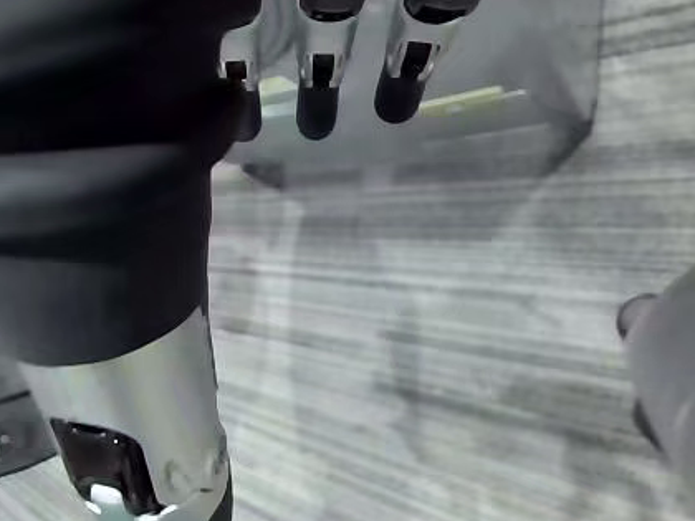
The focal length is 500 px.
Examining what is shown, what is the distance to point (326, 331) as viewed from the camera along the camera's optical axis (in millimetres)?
736

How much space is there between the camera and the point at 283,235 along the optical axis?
2.510 feet

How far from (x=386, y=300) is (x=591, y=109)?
317 mm

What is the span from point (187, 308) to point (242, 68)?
123 mm

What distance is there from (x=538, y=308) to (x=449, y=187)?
172 mm

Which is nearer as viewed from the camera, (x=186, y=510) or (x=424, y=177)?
(x=186, y=510)

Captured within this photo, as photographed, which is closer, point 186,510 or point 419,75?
point 186,510

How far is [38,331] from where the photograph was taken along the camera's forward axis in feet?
0.204

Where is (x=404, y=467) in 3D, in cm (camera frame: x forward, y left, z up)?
(67.7, -7.2, -27.0)

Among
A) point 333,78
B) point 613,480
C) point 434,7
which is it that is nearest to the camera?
point 434,7

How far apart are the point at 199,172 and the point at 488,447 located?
0.642m

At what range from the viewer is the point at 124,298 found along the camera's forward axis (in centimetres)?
6.2

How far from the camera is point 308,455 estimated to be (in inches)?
29.20

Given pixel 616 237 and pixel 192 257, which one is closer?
pixel 192 257

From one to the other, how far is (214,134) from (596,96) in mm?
599

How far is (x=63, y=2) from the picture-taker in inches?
1.62

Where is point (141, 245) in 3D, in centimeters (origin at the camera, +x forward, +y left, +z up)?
(5.8, 2.5, 0.2)

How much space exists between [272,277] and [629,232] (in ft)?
1.504

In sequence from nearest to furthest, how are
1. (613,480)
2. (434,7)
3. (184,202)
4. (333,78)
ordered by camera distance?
(184,202) < (434,7) < (333,78) < (613,480)

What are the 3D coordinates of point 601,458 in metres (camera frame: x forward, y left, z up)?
(0.576, -0.262, -0.208)

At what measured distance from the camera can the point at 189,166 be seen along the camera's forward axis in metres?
0.058

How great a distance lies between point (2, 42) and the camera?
1.60 inches

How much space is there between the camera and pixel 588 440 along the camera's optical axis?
584 millimetres
